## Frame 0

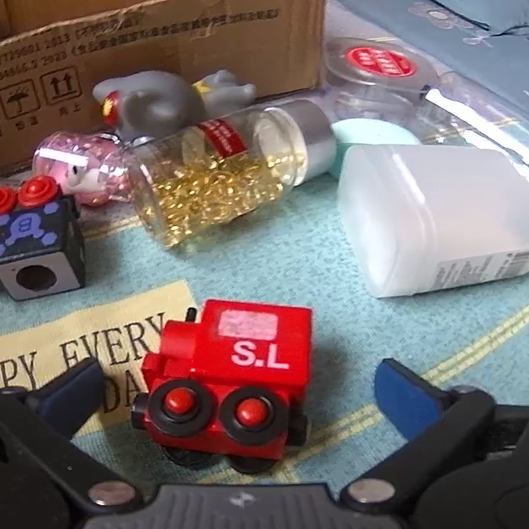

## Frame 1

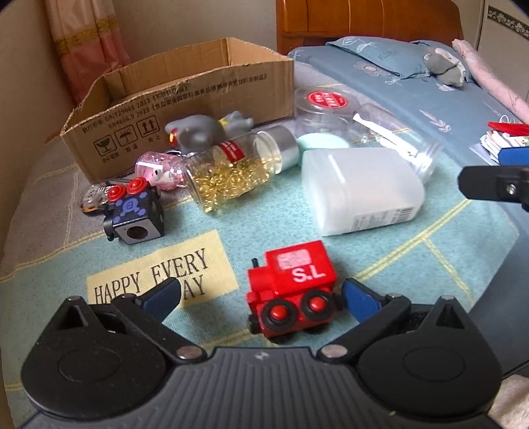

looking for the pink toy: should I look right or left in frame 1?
Left.
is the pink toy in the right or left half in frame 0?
Left.
